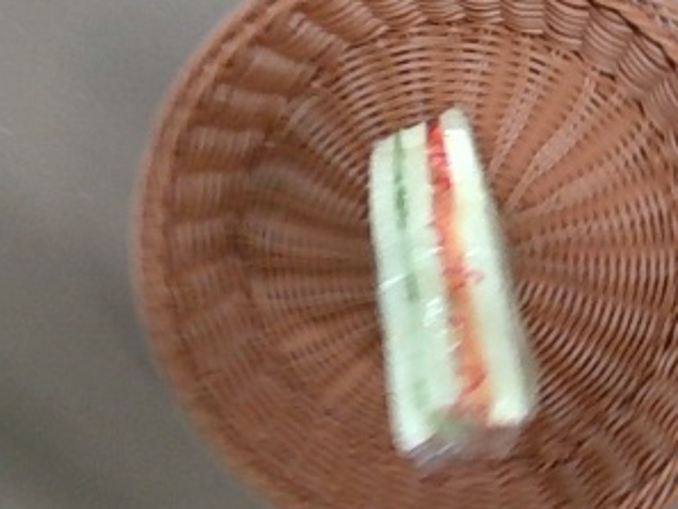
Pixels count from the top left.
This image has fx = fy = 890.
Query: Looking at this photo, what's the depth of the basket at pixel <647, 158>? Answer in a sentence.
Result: From the lens, the basket at pixel <647, 158> is about 15.8 inches away.
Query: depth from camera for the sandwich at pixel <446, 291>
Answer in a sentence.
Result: The z-distance from the camera to the sandwich at pixel <446, 291> is 13.8 inches.
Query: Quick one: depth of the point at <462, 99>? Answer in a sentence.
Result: From where the picture was taken, the point at <462, 99> is about 16.4 inches away.
